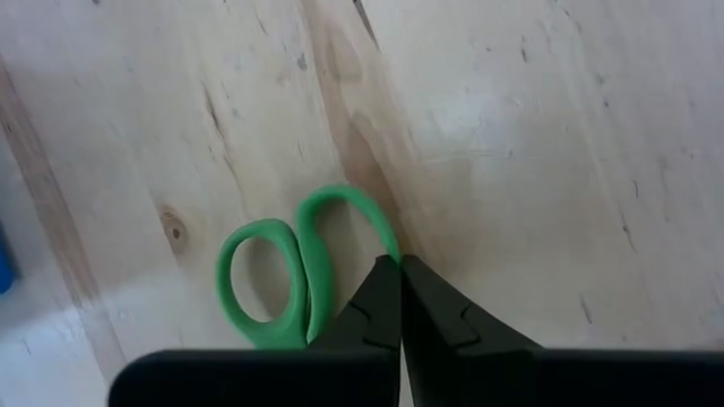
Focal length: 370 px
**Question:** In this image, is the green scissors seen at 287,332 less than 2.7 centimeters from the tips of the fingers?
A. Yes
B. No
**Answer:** B.

